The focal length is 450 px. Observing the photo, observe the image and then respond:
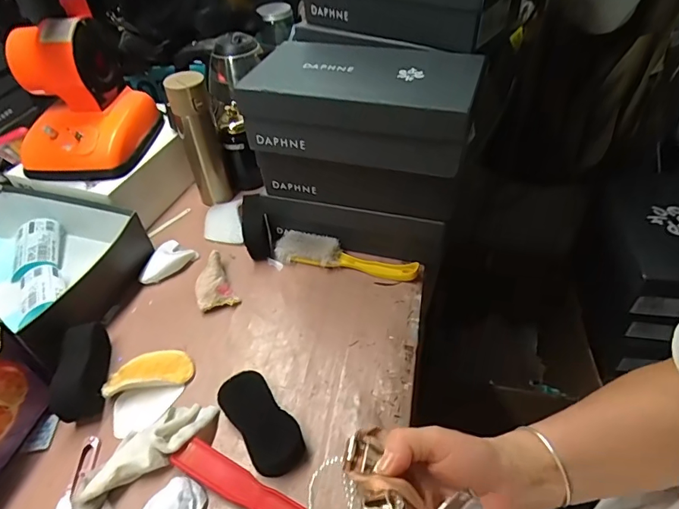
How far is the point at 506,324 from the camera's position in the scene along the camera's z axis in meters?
1.216

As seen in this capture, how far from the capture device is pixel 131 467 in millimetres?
499

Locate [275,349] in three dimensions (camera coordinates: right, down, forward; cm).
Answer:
(-8.9, 13.3, 62.6)

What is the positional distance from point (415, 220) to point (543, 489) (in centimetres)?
40.0

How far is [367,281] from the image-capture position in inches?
27.65

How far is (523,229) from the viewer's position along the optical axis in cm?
103.0

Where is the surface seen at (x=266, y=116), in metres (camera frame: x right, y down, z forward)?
(-0.095, -0.180, 0.585)

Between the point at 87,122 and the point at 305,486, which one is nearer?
the point at 305,486

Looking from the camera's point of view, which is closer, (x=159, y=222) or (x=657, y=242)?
(x=657, y=242)

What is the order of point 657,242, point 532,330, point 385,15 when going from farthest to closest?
point 532,330 → point 657,242 → point 385,15

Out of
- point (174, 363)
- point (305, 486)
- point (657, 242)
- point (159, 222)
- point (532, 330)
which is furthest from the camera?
point (532, 330)

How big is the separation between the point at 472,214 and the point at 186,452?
73.0 centimetres

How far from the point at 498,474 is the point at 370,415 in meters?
0.246

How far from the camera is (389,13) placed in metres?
0.655

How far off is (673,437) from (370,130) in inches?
16.39

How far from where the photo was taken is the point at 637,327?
0.831 metres

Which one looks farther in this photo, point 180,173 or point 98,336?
point 180,173

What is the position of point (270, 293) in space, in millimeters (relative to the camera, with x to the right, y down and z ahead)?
(-106, 60, 697)

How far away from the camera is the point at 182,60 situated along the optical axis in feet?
2.896

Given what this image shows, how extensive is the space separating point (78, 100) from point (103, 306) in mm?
338

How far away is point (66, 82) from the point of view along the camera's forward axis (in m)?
0.713

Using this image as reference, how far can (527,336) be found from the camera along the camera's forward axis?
1.231 meters

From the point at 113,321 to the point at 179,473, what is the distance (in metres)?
0.267
